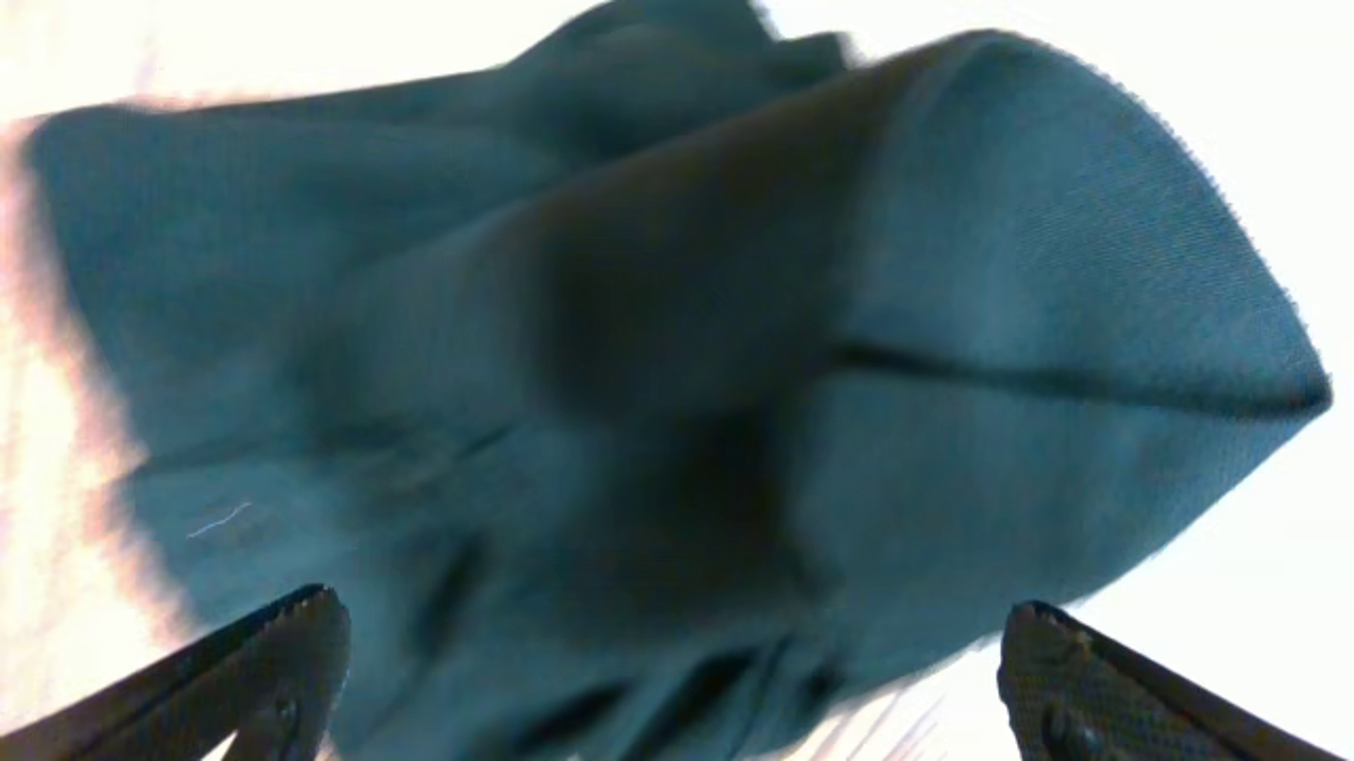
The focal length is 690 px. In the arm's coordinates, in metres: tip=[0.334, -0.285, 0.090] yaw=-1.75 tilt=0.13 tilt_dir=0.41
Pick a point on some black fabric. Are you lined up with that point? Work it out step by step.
Black fabric: at (692, 351)
Spot straight below the gripper: (703, 385)
Gap right in the image ≈ -0.003 m
Gap up in the image ≈ 0.010 m
Image right, in the arm's axes = (cos(yaw), sin(yaw)) = (cos(-1.75), sin(-1.75)) = (-0.178, -0.984)
Image up, in the arm's axes = (-sin(yaw), cos(yaw)) = (0.984, -0.178)
Move = gap right × image right + gap up × image up = -0.003 × (-0.178, -0.984) + 0.010 × (0.984, -0.178) = (0.010, 0.001) m
New position = tip + move = (0.334, -0.285) + (0.010, 0.001) = (0.344, -0.284) m
Length of the move = √(0.010² + 0.001²) = 0.010 m
Lined up (within 0.02 m)? 0.010 < 0.02, so yes
